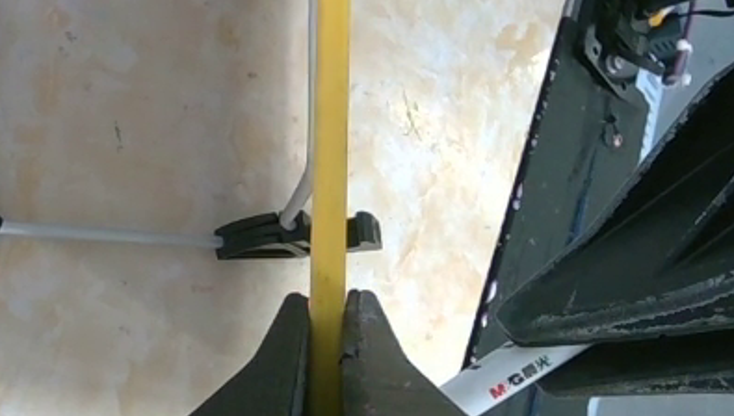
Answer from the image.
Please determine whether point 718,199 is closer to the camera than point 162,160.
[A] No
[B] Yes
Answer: [B]
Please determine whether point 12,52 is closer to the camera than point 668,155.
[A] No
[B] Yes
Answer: [A]
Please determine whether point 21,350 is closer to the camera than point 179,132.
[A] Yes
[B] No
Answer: [A]
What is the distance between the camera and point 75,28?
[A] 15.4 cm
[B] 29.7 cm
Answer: [B]
